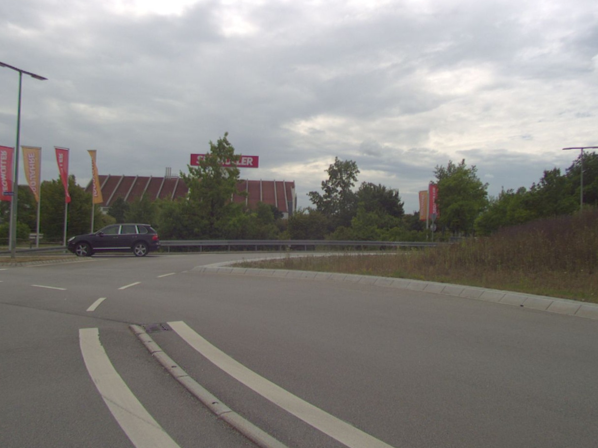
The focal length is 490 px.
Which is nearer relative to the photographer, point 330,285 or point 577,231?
point 330,285

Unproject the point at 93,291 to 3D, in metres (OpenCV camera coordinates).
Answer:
(-4.67, 1.49, 10.89)

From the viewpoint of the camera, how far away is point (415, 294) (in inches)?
437

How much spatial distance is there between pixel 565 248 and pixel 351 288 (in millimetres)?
8552

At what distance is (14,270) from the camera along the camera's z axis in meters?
16.5

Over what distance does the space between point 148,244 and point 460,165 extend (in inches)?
2294

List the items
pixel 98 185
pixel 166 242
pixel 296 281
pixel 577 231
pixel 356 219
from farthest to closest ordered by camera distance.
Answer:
1. pixel 356 219
2. pixel 98 185
3. pixel 166 242
4. pixel 577 231
5. pixel 296 281

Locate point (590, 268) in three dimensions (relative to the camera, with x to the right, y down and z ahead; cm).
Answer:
(821, 122, 1445)

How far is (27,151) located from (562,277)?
3546cm

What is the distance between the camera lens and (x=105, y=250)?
80.6 feet

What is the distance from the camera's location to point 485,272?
52.4 ft

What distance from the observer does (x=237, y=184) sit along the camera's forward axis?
4221cm

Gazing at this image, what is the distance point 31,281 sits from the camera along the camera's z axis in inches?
506

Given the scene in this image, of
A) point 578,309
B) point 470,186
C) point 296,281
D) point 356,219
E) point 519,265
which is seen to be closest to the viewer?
point 578,309

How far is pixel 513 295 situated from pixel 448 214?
2097 inches

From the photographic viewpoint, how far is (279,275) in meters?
14.9

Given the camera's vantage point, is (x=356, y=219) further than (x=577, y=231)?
Yes

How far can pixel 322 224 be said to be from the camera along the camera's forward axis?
4879 cm

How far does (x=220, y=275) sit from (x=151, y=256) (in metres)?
11.0

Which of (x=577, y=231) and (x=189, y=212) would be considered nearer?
(x=577, y=231)

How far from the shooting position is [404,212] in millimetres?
77646

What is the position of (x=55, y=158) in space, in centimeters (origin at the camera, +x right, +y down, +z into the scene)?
(-1814, -469, 3516)

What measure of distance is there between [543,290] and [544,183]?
56937 mm
